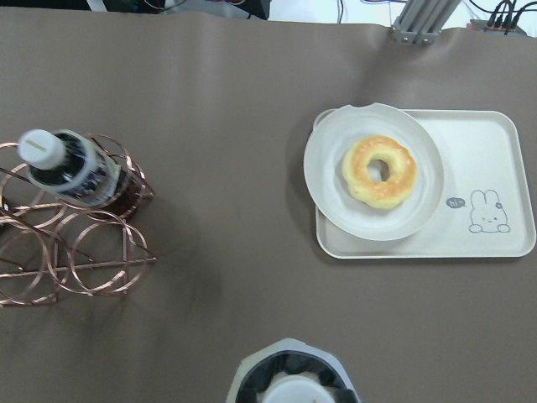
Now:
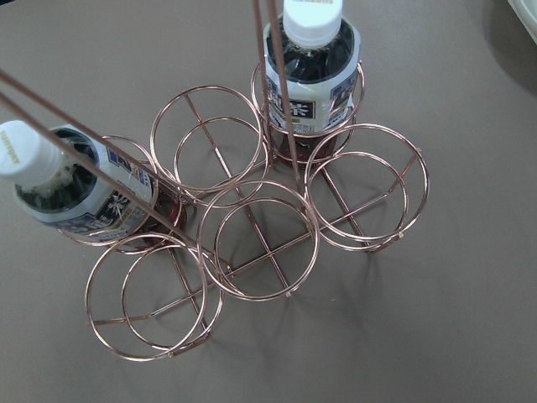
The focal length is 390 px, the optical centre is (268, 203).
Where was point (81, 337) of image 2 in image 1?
out of view
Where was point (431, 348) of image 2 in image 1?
[137, 377]
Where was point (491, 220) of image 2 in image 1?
[224, 302]
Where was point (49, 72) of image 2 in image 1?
out of view
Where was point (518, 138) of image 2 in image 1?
[273, 250]
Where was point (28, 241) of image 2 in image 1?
out of view
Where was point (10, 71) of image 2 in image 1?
out of view
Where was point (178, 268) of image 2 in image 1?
out of view
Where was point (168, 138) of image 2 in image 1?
hidden
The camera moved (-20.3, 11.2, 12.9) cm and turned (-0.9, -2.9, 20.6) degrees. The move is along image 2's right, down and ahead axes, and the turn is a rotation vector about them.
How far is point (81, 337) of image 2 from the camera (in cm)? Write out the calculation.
In image 1: out of view, so can't triangulate
Depth ≈ 38.5 cm
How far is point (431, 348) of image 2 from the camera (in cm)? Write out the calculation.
In image 1: (137, 377)
Lens distortion: small
Without the rotation = (137, 377) rotated by (0.9, 2.9, -20.6) degrees = (226, 399)
Shift in x = 226 - 431 = -205 px
Pixels from centre = 226 - 268 = -42 px
Depth = (focal length * move right - pixels from centre * move ahead) / shift = (390 * (-20.3) - (-42) * 12.9) / (-205) = (-7917 - (-541.8)) / (-205) = -7375.2 / (-205) = 36.0 cm
